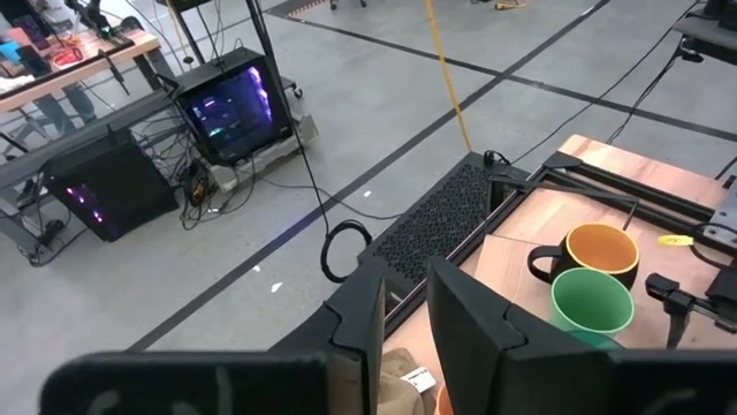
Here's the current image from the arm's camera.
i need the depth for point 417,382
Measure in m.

~0.55m.

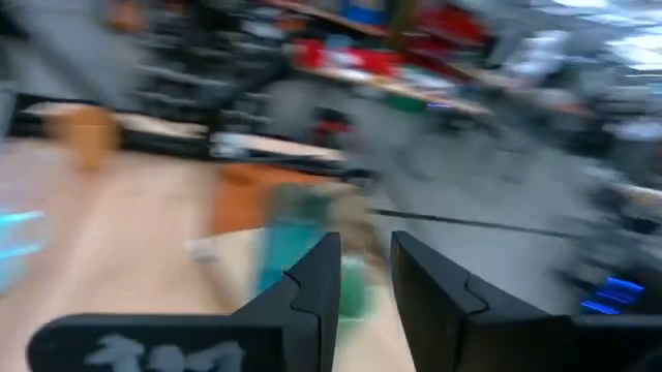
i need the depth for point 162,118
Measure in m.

~0.81m.

